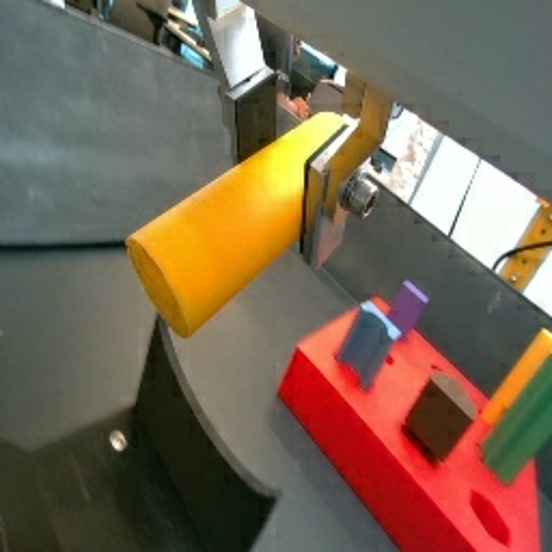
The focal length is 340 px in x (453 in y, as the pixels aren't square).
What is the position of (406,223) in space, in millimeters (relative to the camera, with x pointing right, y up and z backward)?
(226, 65, -554)

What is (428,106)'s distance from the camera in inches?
2.57

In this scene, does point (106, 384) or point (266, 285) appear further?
point (266, 285)

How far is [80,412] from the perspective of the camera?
0.786 feet

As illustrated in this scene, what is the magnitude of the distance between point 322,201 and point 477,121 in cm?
6.0

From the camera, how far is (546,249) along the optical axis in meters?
0.487

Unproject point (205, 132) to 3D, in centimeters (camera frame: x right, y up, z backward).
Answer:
(-9.8, 16.5, -51.4)

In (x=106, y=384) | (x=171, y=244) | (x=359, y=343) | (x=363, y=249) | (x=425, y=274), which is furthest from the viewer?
(x=363, y=249)

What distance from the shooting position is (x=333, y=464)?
313 mm

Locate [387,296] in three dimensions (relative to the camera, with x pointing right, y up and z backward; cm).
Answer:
(19.6, -2.6, -56.1)

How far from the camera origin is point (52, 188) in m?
0.339

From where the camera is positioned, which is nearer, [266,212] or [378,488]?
[266,212]

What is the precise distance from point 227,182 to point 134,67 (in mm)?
396

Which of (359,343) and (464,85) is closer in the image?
(464,85)

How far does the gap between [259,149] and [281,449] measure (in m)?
0.222

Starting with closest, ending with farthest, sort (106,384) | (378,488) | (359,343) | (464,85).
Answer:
(464,85), (106,384), (378,488), (359,343)

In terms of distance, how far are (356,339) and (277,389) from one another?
0.090m

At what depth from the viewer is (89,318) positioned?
0.301 meters

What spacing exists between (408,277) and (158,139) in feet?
1.348

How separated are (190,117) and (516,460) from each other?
49.6 centimetres

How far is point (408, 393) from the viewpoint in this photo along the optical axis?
35.5 centimetres

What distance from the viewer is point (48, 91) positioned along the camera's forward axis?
1.147 feet

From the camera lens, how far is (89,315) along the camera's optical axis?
303 millimetres
